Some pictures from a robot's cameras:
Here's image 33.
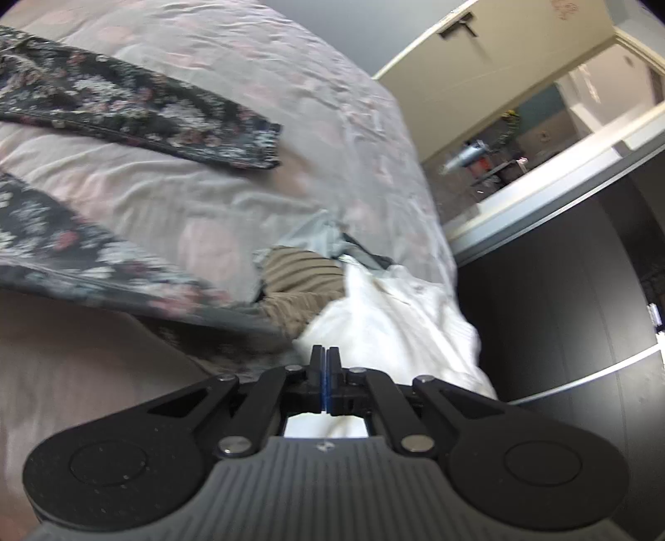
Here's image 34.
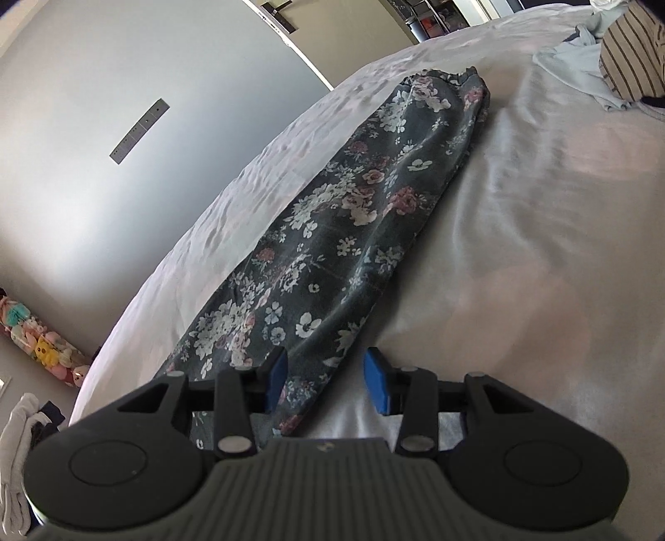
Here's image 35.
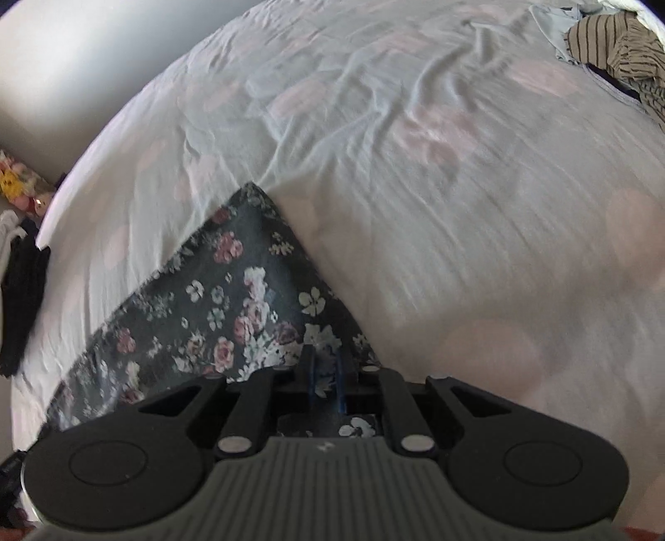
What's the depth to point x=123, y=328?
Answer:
Approximately 25.3 centimetres
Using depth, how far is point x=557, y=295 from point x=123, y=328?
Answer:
Approximately 35.0 centimetres
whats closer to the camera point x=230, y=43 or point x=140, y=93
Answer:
Point x=230, y=43
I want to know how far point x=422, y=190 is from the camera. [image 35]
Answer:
Approximately 20.5 centimetres
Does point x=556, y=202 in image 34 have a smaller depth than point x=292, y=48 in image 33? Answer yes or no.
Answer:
Yes
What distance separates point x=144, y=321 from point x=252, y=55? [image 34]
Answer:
Approximately 157.5 centimetres
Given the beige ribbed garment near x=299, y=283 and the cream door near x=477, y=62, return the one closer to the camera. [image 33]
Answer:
The beige ribbed garment
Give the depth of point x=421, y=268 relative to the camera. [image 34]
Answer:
Approximately 16.9 centimetres
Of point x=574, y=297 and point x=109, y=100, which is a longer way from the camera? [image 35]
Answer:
Point x=109, y=100
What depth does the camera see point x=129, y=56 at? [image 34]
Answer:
Approximately 114.4 centimetres
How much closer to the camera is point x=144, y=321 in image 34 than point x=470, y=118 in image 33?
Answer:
120.5 centimetres
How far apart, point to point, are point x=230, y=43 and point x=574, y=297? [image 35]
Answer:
Approximately 82.2 centimetres
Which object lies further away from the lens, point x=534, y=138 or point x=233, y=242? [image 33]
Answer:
Point x=534, y=138
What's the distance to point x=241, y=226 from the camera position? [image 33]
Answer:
Approximately 34.0 centimetres
